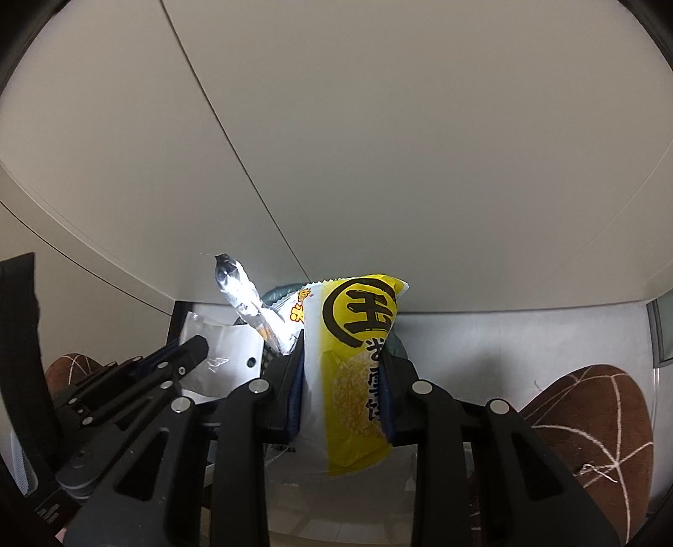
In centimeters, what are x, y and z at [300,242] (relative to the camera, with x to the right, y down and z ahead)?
(-6.1, -4.5, 36.1)

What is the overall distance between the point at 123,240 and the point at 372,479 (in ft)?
2.452

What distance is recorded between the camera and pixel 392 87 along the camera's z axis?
0.140m

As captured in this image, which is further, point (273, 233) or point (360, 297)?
point (273, 233)

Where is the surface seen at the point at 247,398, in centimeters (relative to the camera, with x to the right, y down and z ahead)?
(-2.9, 3.8, 6.9)

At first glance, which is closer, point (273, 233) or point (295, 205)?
point (295, 205)

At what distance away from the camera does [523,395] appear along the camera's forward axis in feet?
1.596

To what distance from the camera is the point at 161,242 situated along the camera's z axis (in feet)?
1.243

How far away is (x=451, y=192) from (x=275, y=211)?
0.197 m

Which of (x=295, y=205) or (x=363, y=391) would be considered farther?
(x=295, y=205)

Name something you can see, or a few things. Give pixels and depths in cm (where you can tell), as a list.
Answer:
- yellow snack packet (358, 362): 9.7 cm
- crumpled silver foil wrapper (240, 295)

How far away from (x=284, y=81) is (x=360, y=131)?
71mm

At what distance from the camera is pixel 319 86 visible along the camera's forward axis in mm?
143

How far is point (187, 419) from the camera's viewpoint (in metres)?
0.058

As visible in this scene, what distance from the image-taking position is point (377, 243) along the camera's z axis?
0.349 metres

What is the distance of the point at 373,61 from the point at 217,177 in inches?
7.51

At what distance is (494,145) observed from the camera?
0.555ft

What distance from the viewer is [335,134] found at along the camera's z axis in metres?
0.185
